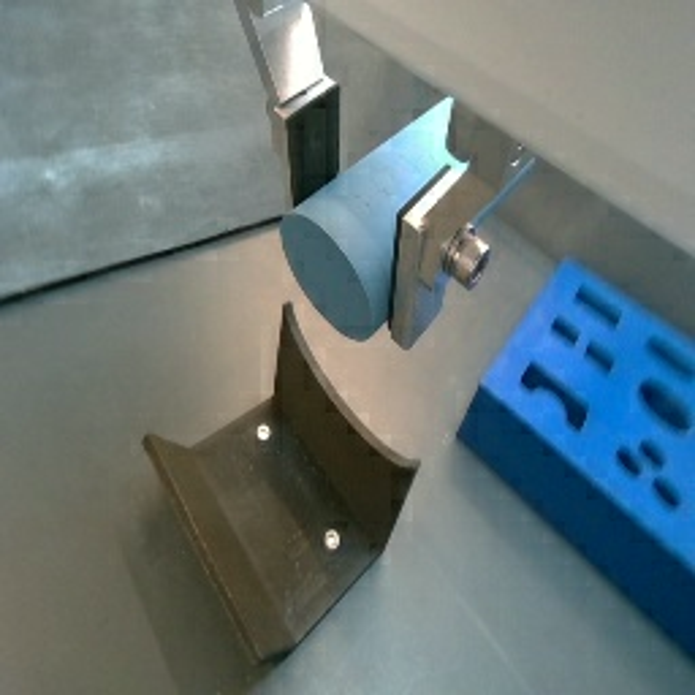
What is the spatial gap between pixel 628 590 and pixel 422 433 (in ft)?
0.538

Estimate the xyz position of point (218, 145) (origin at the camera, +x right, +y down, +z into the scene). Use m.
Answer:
(-0.126, -0.158, 0.439)

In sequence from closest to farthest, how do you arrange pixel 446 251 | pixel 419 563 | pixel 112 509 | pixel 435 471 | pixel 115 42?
1. pixel 446 251
2. pixel 112 509
3. pixel 419 563
4. pixel 435 471
5. pixel 115 42

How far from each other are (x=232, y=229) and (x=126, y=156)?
10.8 cm

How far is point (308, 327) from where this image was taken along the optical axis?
392 millimetres

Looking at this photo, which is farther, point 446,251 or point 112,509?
point 112,509

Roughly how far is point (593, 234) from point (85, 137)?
562mm

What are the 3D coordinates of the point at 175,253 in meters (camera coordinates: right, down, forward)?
(-0.161, -0.068, 0.412)

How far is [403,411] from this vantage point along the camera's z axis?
0.358 metres

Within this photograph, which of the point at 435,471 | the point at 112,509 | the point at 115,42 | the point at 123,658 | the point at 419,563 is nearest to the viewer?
the point at 123,658

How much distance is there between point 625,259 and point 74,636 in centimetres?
59.3

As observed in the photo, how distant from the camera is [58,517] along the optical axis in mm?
250

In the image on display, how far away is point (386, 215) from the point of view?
129mm

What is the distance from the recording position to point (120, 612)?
22.9 centimetres

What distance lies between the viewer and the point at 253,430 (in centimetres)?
30.5

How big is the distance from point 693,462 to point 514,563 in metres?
0.156

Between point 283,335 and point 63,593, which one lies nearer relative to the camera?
point 63,593

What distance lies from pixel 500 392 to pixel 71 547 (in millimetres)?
293

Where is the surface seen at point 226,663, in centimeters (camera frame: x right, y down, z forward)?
(-6.1, 12.8, 22.6)

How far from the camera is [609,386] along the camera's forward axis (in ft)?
1.153

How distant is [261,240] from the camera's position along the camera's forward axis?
1.490 ft

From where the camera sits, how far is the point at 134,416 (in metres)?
0.299

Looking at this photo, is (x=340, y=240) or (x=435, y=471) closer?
(x=340, y=240)
